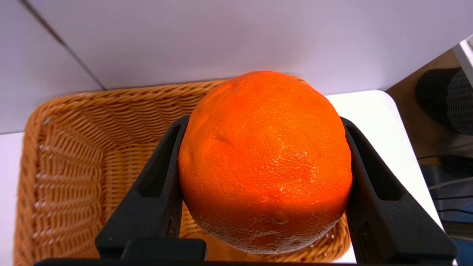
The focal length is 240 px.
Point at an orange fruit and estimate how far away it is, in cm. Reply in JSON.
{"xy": [265, 157], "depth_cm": 7.5}
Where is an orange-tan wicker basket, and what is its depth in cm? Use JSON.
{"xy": [94, 131], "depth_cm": 27.1}
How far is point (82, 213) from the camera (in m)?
0.251
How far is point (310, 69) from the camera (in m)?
0.287
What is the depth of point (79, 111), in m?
0.242
